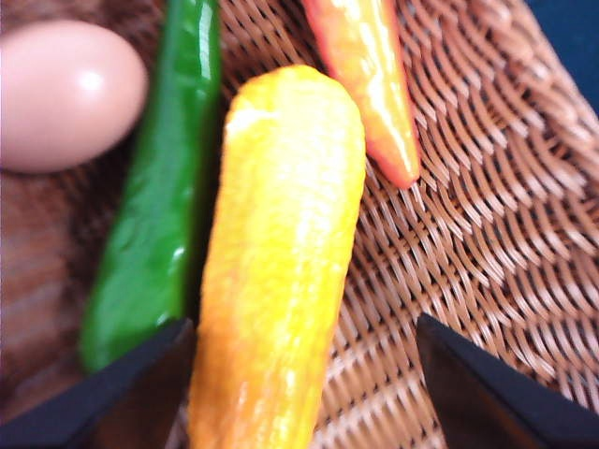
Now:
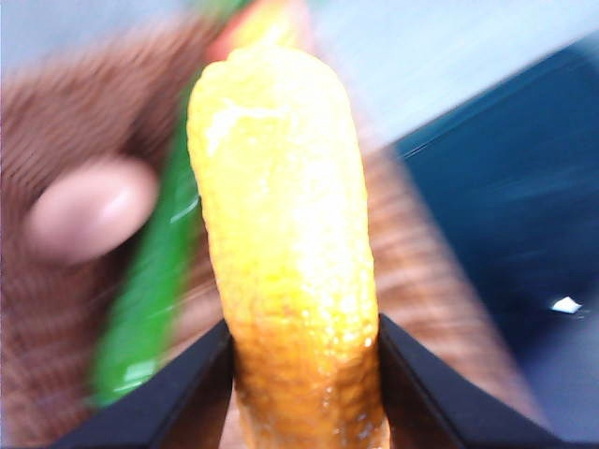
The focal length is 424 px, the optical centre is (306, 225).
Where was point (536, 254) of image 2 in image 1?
out of view
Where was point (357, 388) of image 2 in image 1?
moved
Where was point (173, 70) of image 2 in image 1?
out of view
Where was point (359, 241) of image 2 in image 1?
moved
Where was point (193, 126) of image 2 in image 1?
moved
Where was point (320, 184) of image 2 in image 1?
moved
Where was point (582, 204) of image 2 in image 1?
out of view
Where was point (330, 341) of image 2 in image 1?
moved
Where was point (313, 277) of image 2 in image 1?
moved
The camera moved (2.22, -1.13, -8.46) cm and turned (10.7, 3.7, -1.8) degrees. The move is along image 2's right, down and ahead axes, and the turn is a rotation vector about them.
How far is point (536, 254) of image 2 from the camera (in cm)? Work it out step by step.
In image 1: out of view, so can't triangulate
Depth by eye ≈ 29.4 cm
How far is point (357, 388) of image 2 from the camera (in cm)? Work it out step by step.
In image 1: it moved, so can't triangulate
Depth by eye ≈ 9.4 cm
